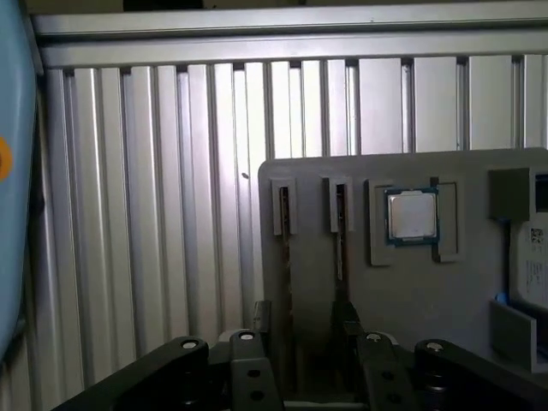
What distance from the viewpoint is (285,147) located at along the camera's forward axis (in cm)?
24.0

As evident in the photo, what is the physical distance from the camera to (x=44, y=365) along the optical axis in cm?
24.6

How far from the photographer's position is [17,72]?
8.08 inches

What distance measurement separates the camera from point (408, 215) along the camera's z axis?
0.736ft

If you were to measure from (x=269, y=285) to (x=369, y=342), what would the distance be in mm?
136

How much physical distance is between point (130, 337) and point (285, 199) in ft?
0.501

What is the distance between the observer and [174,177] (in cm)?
24.1

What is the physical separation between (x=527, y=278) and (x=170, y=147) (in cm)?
25.5

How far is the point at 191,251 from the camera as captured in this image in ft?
0.800

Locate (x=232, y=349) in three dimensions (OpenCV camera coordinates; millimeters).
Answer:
(-13, 43, 103)

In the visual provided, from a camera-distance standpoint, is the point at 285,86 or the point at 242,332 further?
the point at 285,86

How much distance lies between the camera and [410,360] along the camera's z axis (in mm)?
108

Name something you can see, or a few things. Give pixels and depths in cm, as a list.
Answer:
- grey holder plate (411,300): 23.9 cm
- ram (342,258): 23.5 cm
- processor chip (411,215): 22.4 cm

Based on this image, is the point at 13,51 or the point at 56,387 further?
the point at 56,387

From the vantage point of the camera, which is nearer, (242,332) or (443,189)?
(242,332)

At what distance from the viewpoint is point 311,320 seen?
24.0 centimetres

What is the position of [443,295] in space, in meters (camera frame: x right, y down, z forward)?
(0.121, 0.062, 0.240)
